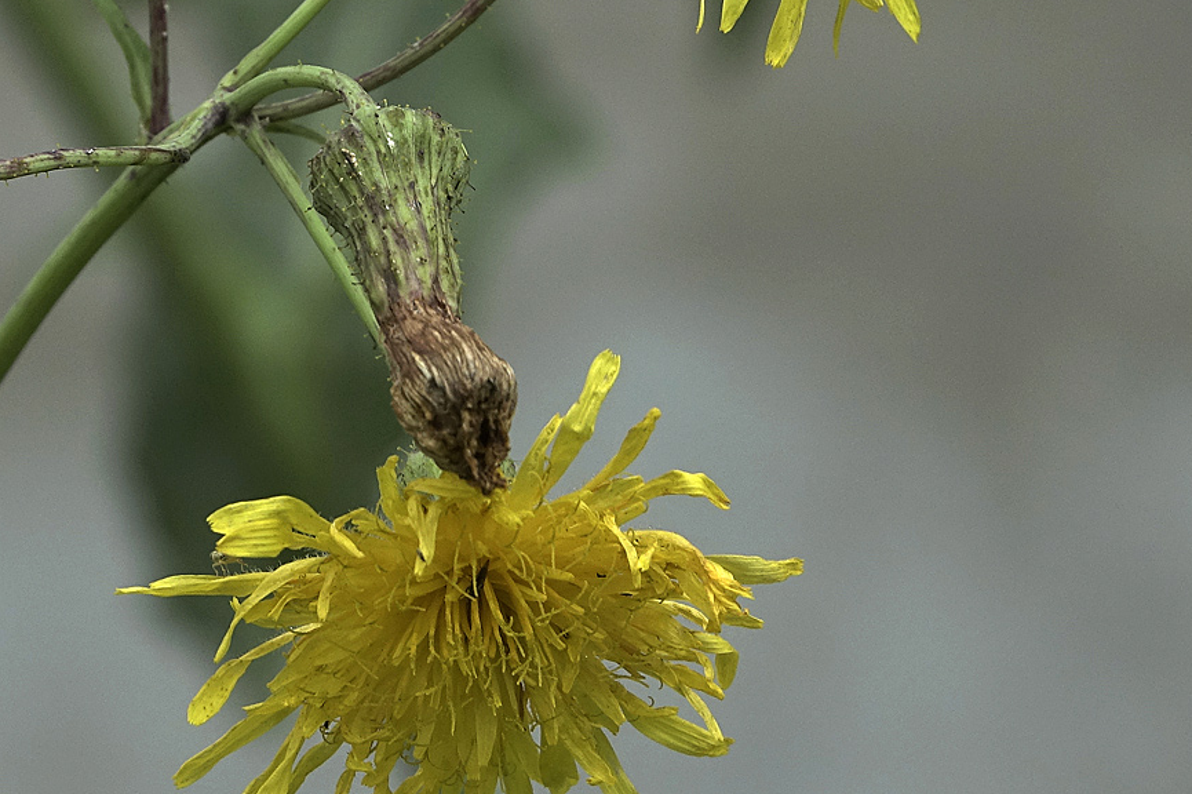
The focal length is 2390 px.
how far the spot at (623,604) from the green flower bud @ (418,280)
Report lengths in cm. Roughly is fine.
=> 2 cm
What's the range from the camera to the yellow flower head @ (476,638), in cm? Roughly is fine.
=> 10 cm
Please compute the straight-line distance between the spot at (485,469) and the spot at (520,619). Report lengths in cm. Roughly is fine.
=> 1 cm
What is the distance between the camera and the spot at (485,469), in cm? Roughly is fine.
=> 10 cm
